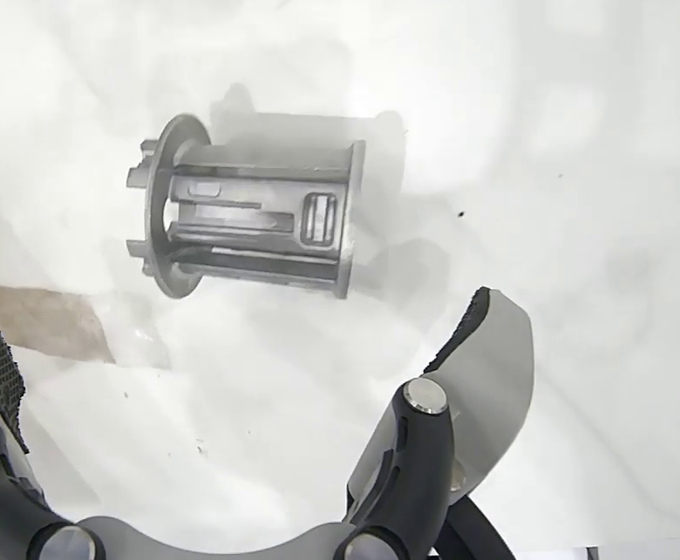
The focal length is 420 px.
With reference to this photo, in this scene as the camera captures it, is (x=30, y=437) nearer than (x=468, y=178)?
No

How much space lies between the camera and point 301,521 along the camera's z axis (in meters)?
0.23

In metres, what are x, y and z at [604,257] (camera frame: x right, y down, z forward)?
(0.076, -0.006, 0.141)

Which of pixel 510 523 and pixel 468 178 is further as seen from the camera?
pixel 510 523

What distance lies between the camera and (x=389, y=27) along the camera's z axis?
0.402 feet

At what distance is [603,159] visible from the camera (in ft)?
0.42

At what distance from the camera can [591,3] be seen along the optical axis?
114 mm

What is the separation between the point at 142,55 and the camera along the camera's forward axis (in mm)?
137

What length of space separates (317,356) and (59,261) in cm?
13.9

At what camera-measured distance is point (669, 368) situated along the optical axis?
0.15 metres

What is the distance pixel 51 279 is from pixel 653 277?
9.86 inches

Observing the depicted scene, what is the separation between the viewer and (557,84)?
0.404 ft

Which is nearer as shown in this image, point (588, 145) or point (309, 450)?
point (588, 145)

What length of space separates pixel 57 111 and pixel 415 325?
16.8cm

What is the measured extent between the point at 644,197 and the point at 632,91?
29mm

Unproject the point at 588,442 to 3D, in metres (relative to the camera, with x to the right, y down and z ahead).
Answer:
(0.088, 0.060, 0.171)

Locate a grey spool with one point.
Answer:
(248, 210)

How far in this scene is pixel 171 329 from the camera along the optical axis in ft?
0.63
